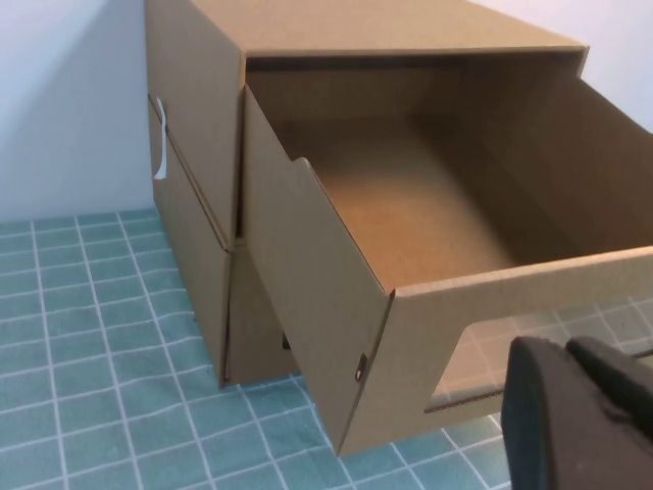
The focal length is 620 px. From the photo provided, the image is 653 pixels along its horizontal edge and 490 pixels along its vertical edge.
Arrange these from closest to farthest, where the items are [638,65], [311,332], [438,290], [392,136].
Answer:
1. [438,290]
2. [311,332]
3. [392,136]
4. [638,65]

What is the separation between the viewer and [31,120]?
630 millimetres

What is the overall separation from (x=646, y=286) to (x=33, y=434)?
1.374 feet

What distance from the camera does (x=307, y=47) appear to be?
37.4cm

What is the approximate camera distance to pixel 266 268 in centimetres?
39.4

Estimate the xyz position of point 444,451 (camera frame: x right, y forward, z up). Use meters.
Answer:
(0.096, 0.482, -0.154)

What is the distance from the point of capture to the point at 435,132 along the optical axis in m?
0.58

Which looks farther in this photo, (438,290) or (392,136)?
(392,136)

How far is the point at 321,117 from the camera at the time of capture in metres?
0.57

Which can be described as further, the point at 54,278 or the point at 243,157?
the point at 54,278

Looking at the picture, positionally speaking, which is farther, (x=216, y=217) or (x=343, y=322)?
(x=216, y=217)

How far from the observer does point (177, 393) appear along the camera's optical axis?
0.50 metres

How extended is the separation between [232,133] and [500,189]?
250 millimetres

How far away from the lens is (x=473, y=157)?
0.56 meters

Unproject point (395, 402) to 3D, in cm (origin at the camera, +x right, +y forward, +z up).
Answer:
(3.7, 30.8, -7.4)

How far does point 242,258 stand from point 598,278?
23.3 centimetres

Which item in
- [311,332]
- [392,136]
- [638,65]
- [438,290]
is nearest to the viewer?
[438,290]

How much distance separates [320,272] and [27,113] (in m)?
0.46

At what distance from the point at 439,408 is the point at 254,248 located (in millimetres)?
155

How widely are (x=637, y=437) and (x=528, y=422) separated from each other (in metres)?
0.02

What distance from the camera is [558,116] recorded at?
0.49 m

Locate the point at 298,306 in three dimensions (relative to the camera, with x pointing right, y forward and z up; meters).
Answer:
(-0.012, 0.352, -0.031)

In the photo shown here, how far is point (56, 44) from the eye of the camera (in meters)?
0.60
